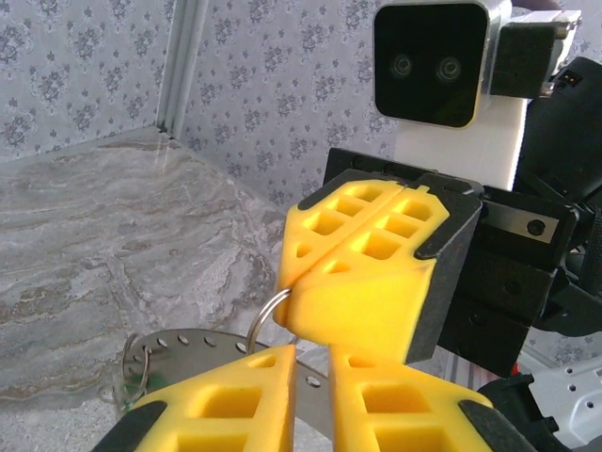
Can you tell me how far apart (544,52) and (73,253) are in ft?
1.735

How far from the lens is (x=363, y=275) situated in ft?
0.312

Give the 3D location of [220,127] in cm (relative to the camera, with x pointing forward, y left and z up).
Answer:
(80.3, 18.5, 21.5)

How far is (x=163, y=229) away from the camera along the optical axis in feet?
1.865

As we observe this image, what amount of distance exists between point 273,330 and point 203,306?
99 millimetres

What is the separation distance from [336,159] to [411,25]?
0.063 metres

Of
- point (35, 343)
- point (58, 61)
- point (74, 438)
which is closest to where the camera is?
point (74, 438)

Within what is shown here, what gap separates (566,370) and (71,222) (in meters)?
0.628

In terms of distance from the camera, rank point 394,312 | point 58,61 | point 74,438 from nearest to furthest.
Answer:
point 394,312
point 74,438
point 58,61

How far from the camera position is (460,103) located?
132 millimetres

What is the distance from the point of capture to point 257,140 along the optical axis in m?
0.777

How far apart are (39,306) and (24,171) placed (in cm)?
25.5

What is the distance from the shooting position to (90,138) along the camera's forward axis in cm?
68.9

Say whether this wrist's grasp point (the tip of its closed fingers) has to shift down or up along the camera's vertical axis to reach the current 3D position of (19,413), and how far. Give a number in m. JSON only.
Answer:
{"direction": "down", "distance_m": 0.134}

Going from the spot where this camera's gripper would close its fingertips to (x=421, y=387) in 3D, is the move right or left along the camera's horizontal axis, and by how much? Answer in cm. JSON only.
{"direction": "right", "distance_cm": 2.1}

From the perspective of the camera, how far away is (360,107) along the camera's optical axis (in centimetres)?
65.9

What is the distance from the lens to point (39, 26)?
0.509 meters

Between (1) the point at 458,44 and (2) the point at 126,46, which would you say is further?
(2) the point at 126,46

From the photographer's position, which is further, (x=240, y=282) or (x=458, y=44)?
(x=240, y=282)

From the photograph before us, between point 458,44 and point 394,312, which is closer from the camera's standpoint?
point 394,312

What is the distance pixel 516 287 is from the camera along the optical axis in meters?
0.137

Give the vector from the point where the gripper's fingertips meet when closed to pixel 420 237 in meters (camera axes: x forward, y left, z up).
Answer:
(0.014, -0.032, 0.032)

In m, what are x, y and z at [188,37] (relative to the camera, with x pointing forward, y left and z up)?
(0.726, 0.232, 0.375)

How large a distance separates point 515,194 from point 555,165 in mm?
64

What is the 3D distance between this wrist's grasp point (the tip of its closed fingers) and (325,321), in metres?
0.012

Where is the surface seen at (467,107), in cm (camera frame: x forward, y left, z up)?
(13.1, -5.8, 4.2)

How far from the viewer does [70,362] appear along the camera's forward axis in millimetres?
378
